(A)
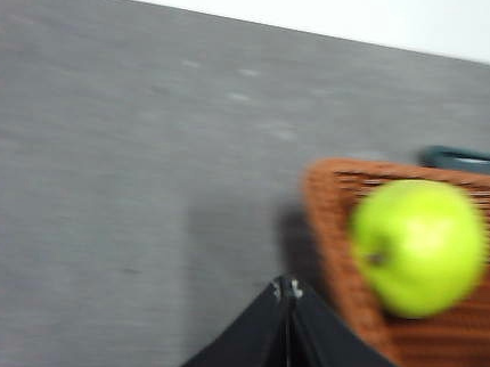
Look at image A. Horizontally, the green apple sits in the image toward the right.
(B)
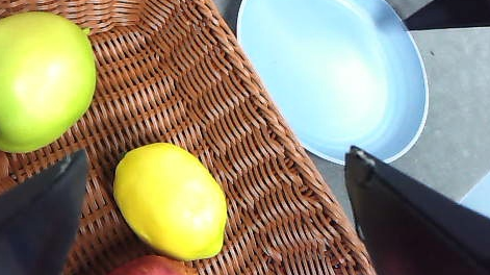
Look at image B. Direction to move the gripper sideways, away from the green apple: right.
